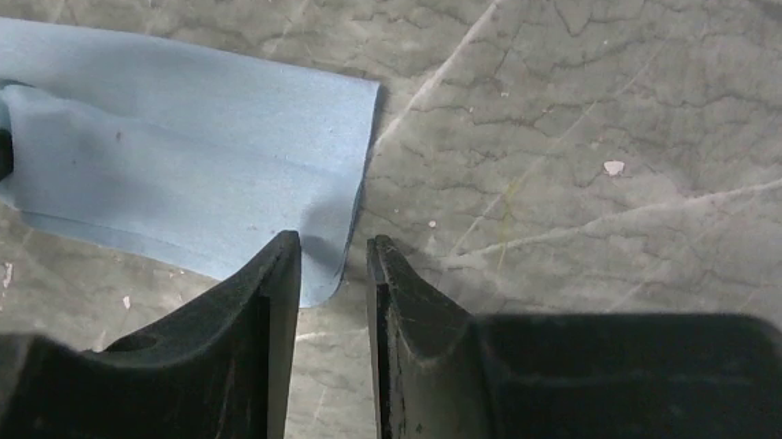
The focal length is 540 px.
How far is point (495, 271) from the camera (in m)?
0.146
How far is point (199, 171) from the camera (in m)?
0.162
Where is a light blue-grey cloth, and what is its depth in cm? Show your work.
Position in the image: (174, 153)
Edges: (120, 248), (163, 40)
Size in pixels = sqrt((163 - 120)^2 + (248 - 40)^2) = 212 px
Real size: about 6.8 cm
Distance = focal length * real size / size in pixels = 540 * 6.8 / 212 = 17.3 cm
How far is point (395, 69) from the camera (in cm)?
14.2
